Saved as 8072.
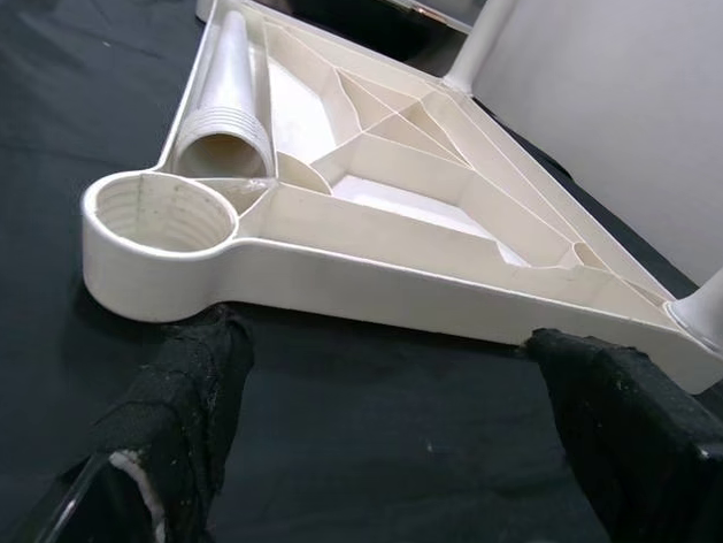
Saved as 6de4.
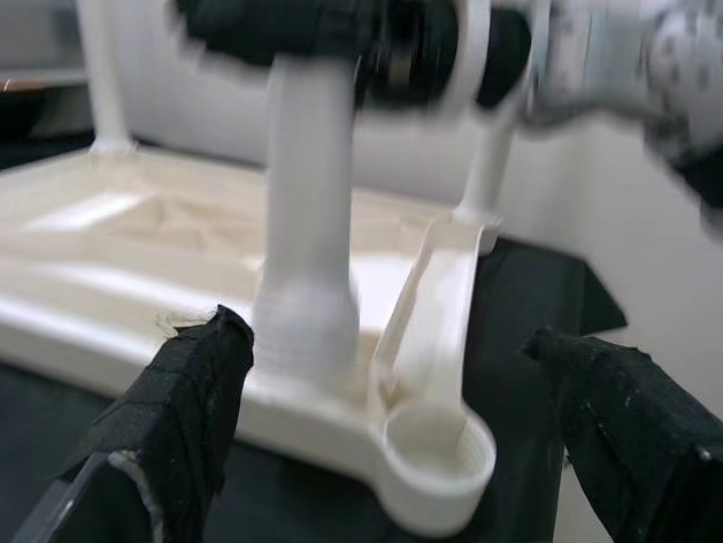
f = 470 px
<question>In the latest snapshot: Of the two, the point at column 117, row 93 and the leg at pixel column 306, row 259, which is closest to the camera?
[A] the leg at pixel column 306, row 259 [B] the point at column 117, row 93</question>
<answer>A</answer>
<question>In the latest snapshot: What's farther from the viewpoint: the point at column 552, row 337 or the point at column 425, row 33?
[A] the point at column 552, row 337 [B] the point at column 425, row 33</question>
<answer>B</answer>
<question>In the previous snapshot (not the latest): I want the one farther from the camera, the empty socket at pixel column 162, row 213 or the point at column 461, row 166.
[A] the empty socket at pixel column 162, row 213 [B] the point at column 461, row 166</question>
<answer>B</answer>
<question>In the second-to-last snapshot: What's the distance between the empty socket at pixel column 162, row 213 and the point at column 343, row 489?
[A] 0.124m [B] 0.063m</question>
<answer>A</answer>
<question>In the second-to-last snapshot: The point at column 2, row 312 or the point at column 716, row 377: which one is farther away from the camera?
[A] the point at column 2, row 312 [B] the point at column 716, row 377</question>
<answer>B</answer>
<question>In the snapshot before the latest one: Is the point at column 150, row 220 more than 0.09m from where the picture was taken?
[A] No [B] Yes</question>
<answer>B</answer>
